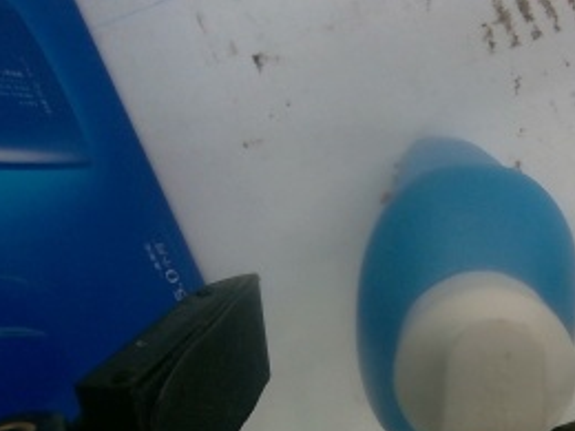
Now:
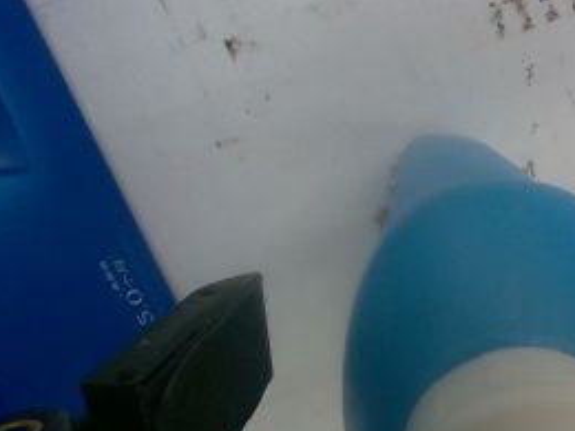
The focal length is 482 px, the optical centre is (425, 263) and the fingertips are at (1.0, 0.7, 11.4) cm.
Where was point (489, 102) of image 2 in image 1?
[482, 109]
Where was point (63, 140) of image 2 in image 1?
[114, 140]
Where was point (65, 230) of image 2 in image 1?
[117, 217]
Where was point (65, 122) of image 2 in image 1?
[116, 125]
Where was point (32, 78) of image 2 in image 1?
[91, 88]
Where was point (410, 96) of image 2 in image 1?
[412, 103]
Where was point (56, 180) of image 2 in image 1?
[109, 174]
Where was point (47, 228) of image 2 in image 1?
[103, 214]
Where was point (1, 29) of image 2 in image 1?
[69, 47]
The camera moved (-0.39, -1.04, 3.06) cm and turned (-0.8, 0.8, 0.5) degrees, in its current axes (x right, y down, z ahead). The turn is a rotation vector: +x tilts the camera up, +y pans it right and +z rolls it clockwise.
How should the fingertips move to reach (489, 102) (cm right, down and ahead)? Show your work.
Match in image 1: (482, 109)
Lens distortion: small
Corrected for the turn = (482, 109) rotated by (0.8, -0.8, -0.5) degrees = (474, 101)
Shift in x = 474 - 489 = -15 px
Pixels from centre = 474 - 425 = 49 px
Depth = (focal length * move right - pixels from centre * move ahead) / shift = (482 * (-0.39) - 49 * 3.06) / (-15) = (-187.98 - 149.94) / (-15) = -337.92 / (-15) = 22.5 cm
Right of the camera = (x - centre x) * depth / focal length = (489 - 425) * 22.5 / 482 = 3.0 cm
Down from the camera = (y - centre y) * depth / focal length = (102 - 263) * 22.5 / 482 = -7.5 cm
From the fingertips = (right, down, depth) - fingertips = (3.0, -7.5, 22.5) - (1.0, 0.7, 11.4) = (2.0, -8.2, 11.1) cm
Between the fingers? no
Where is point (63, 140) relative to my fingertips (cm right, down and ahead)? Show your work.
Match in image 1: (114, 140)
Lens distortion: small
Corrected for the turn = (114, 140) rotated by (0.8, -0.8, -0.5) degrees = (102, 134)
Shift in x = 102 - 63 = 39 px
Pixels from centre = 102 - 425 = -323 px
Depth = (focal length * move right - pixels from centre * move ahead) / shift = (482 * (-0.39) - (-323) * 3.06) / 39 = (-187.98 - (-988.38)) / 39 = 800.4 / 39 = 20.5 cm
Right of the camera ≈ -15.6 cm
Down from the camera ≈ -5.3 cm
From the fingertips = (right, down, depth) - fingertips = (-15.6, -5.3, 20.5) - (1.0, 0.7, 11.4) = (-16.6, -6.0, 9.1) cm
Between the fingers? no
